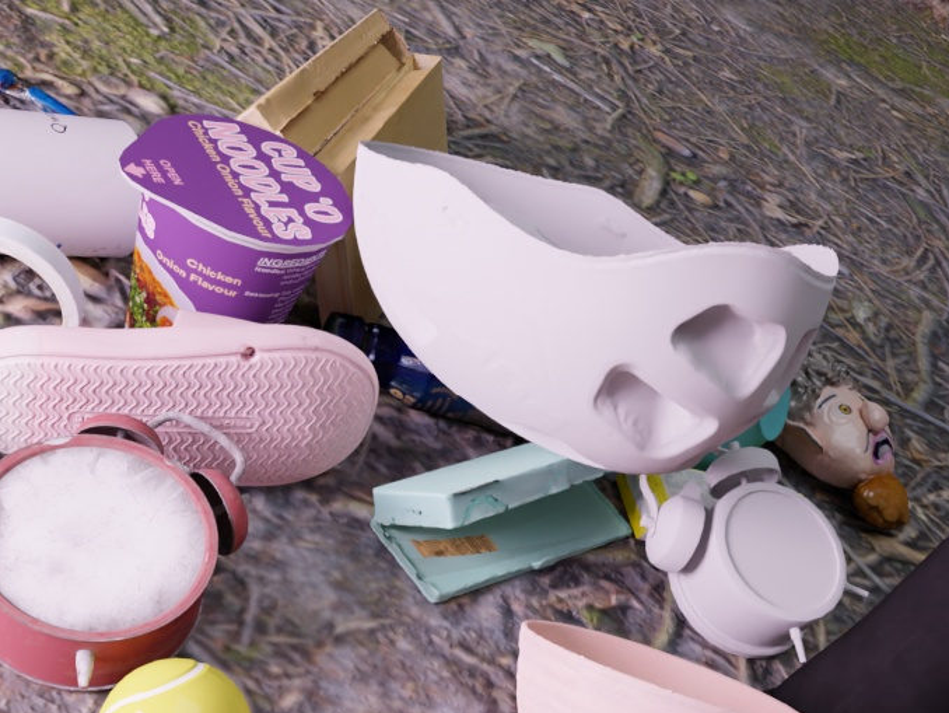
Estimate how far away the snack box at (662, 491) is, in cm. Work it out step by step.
Endpoints: (614, 482), (775, 474)
Real span ≈ 11.2 cm
Apparent span = √((775 - 614)² + (482 - 474)²) = 161 px
Focal length ≈ 1280 px
Depth = focal length × real span / apparent span = 1280 × 11.2 / 161 = 89.0 cm
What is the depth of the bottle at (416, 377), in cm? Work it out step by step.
Endpoints: (324, 322), (507, 431)
Real span ≈ 13.8 cm
Apparent span = √((507 - 324)² + (431 - 322)²) = 213 px
Depth = focal length × real span / apparent span = 1280 × 13.8 / 213 = 82.9 cm
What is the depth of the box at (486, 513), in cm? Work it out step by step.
Endpoints: (385, 546), (604, 474)
Real span ≈ 14.2 cm
Apparent span = √((604 - 385)² + (546 - 474)²) = 231 px
Depth = focal length × real span / apparent span = 1280 × 14.2 / 231 = 78.7 cm
